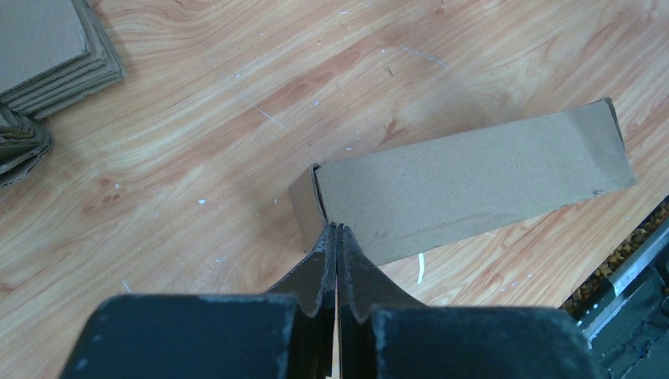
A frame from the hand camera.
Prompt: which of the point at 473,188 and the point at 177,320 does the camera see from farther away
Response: The point at 473,188 is further.

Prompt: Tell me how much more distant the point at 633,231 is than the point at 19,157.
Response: The point at 633,231 sits 6.1 inches further back.

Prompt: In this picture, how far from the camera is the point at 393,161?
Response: Around 6.3 inches.

